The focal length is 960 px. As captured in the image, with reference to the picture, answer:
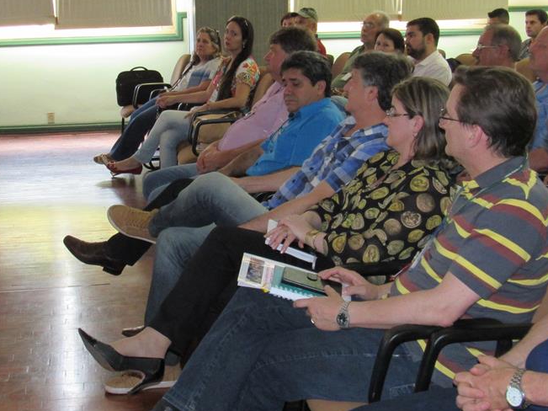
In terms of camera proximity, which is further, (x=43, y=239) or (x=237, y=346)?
(x=43, y=239)

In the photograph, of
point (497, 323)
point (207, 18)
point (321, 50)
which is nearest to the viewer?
point (497, 323)

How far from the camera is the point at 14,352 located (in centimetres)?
366

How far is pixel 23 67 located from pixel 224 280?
8109 mm

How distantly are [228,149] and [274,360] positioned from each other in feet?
9.09

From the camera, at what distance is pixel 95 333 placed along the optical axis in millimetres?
3872

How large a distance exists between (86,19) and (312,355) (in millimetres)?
8800

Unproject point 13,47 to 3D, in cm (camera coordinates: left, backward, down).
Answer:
(282, -1033, -170)

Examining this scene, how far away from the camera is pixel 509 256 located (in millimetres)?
2034

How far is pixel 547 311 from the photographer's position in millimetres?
2251

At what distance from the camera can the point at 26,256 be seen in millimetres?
5123

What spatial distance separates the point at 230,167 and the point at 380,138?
1484 mm

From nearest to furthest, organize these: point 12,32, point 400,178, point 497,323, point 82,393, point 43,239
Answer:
point 497,323 → point 400,178 → point 82,393 → point 43,239 → point 12,32

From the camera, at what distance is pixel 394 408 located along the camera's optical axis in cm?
190

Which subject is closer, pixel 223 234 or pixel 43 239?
pixel 223 234

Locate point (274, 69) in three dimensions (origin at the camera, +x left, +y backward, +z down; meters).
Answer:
(0.00, -4.97, -0.70)

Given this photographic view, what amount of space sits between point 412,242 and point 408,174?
187 millimetres

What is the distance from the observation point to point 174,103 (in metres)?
7.11

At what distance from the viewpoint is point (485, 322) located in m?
2.08

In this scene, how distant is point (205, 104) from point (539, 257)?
462cm

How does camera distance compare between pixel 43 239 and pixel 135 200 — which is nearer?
pixel 43 239

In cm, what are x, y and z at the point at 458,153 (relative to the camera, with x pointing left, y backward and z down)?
(-43, -225, -12)

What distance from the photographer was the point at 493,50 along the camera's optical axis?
17.7ft
